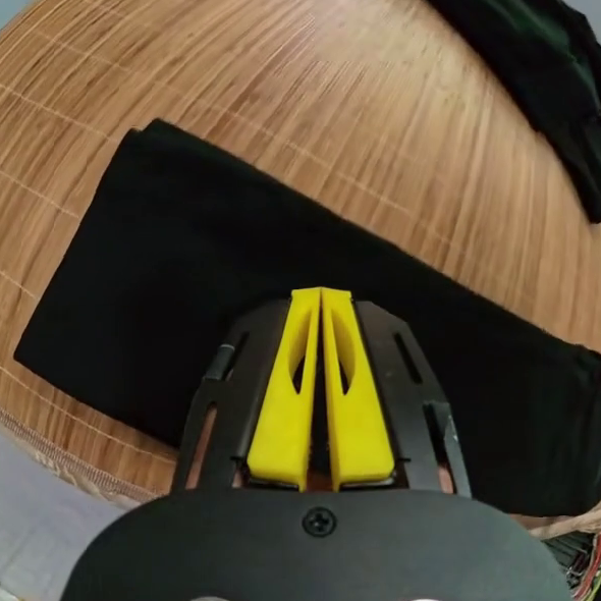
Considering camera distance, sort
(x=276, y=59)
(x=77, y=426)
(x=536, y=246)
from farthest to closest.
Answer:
(x=536, y=246) > (x=276, y=59) > (x=77, y=426)

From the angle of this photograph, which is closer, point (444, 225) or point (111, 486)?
point (111, 486)

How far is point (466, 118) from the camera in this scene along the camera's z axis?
0.920 ft

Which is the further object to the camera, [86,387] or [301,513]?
[86,387]

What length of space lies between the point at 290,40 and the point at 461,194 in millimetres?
249

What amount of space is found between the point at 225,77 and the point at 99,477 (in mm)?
351

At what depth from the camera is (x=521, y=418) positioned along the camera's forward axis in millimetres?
255

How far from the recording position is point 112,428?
6.67 inches

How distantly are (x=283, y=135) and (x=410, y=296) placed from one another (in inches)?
6.86

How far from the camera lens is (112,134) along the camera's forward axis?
18.4 cm

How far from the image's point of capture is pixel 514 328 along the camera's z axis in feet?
0.852

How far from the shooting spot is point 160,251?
183 millimetres

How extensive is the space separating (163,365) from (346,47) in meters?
0.362

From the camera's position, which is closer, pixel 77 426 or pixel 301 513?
pixel 301 513

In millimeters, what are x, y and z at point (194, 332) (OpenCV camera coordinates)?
(-72, 22, 186)

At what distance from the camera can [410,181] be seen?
9.89 inches

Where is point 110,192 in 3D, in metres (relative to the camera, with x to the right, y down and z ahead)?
(-0.142, -0.080, 0.179)

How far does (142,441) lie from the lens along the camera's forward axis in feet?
0.570

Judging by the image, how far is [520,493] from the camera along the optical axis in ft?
0.830

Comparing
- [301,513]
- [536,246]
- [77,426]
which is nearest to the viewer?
[301,513]

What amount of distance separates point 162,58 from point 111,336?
9.97 inches

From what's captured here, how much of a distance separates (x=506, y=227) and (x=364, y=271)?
0.219 m

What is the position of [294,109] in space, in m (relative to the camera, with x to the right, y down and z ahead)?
(-0.007, -0.172, 0.226)
